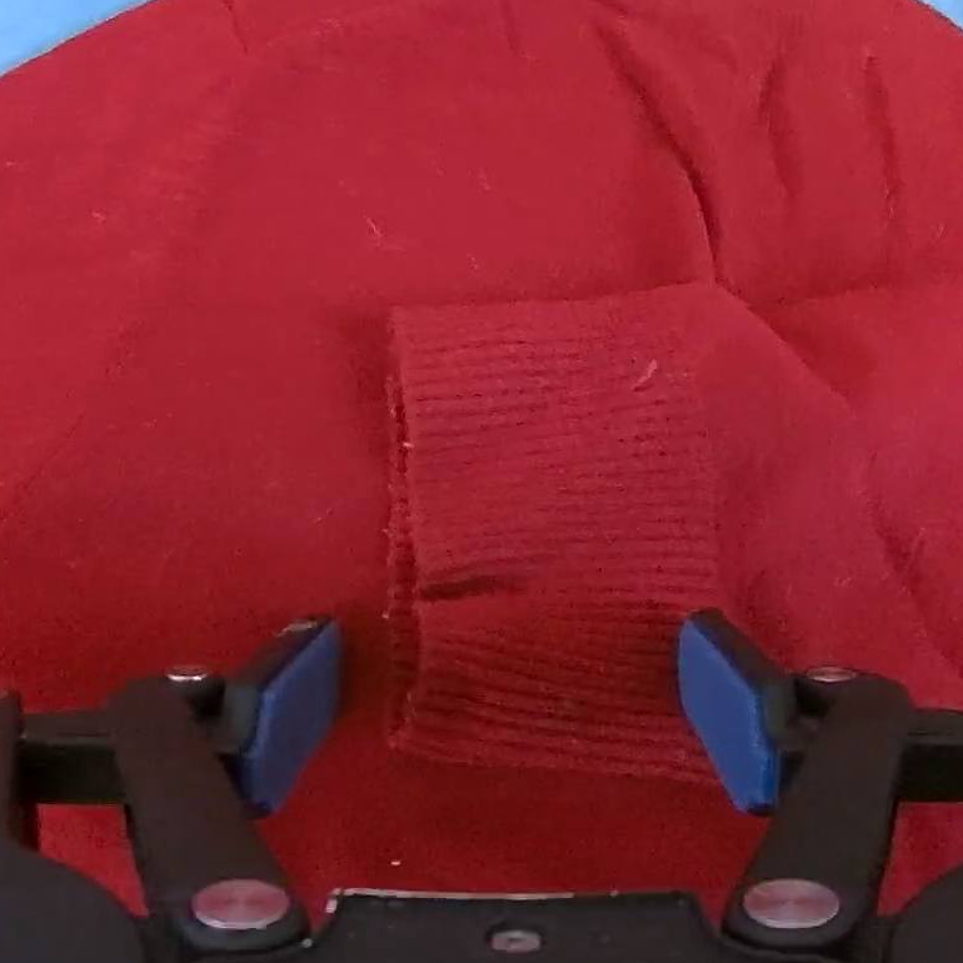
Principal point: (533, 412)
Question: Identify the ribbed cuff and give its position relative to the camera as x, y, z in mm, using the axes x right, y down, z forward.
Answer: (5, 13, 161)

